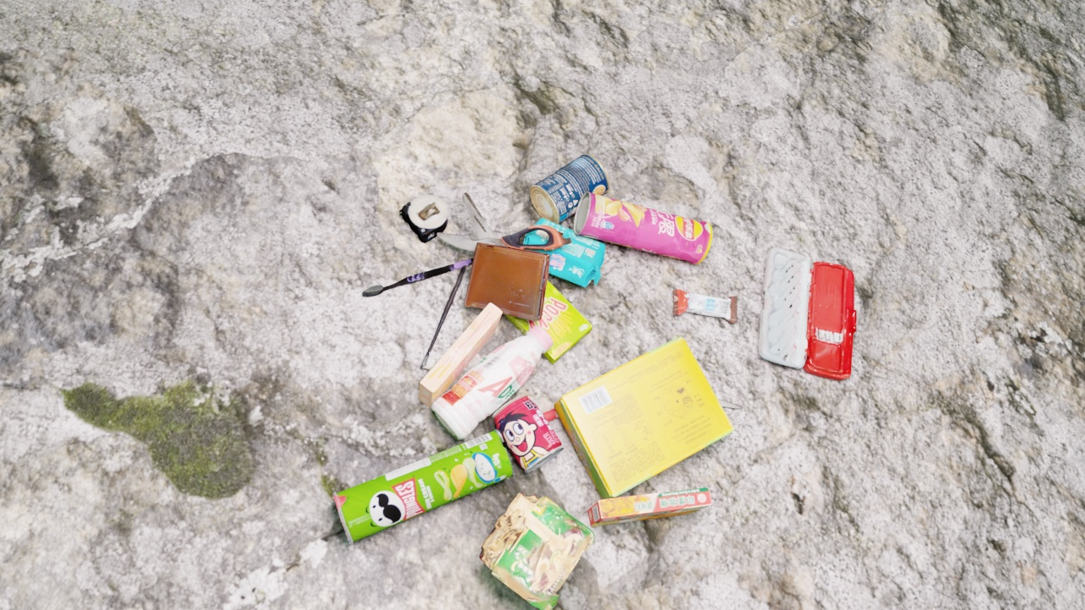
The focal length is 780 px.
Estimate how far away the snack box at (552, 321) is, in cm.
119.5
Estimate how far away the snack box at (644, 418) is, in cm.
111.3
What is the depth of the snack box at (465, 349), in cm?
111.8
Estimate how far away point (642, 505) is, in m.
1.057
